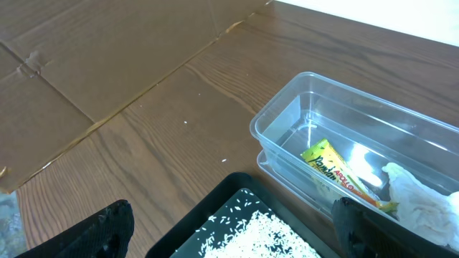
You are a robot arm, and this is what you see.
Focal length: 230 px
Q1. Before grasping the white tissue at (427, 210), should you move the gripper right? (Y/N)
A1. Y.

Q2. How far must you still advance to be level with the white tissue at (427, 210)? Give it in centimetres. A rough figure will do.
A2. 13

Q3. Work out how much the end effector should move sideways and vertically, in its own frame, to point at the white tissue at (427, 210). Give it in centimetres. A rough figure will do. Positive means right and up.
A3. (23, -13)

